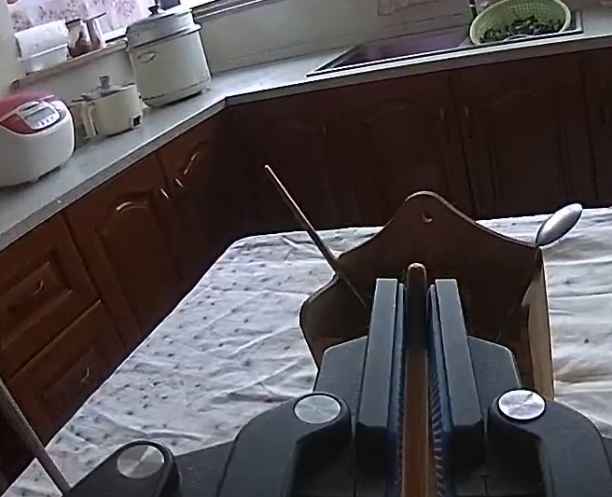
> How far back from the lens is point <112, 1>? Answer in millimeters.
Close to 2197 millimeters.
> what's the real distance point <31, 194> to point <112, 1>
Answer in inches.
Straight line: 51.2 inches.
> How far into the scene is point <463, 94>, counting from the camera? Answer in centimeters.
I'd estimate 142.2 centimeters.
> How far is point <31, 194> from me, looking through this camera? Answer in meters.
Close to 1.278 meters.
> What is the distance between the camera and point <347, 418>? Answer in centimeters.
Depth: 8.2 centimeters.
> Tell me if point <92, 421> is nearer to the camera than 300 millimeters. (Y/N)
N
